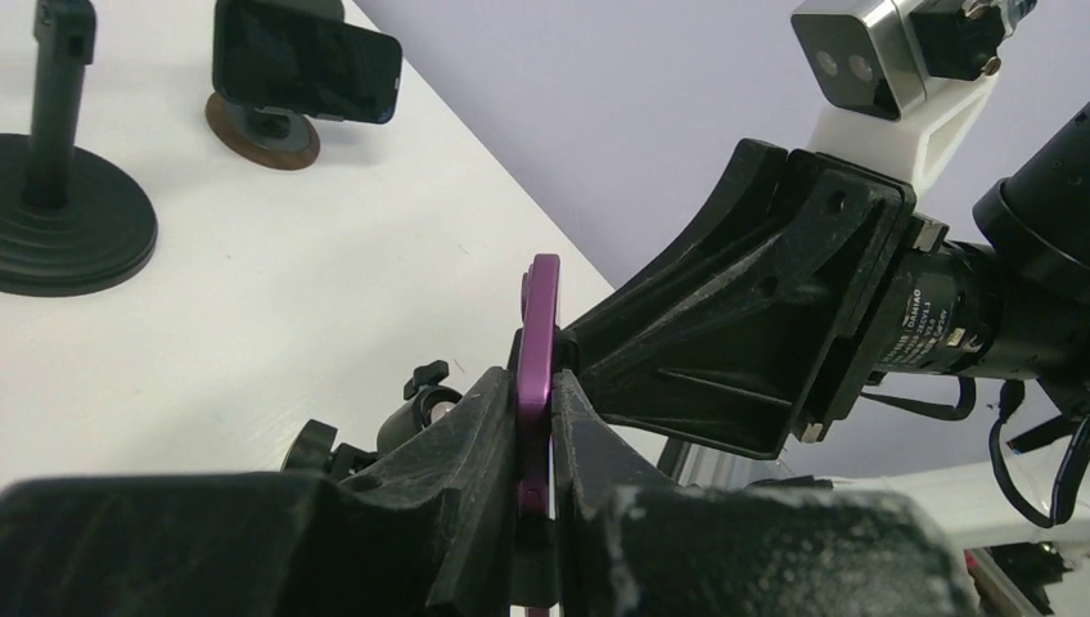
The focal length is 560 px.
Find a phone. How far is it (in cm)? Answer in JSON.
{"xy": [301, 63], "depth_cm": 42.7}
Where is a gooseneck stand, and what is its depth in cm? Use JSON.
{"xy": [77, 215], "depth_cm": 33.1}
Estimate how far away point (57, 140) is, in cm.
29.1
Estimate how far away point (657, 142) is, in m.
0.68
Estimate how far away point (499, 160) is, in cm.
77.1
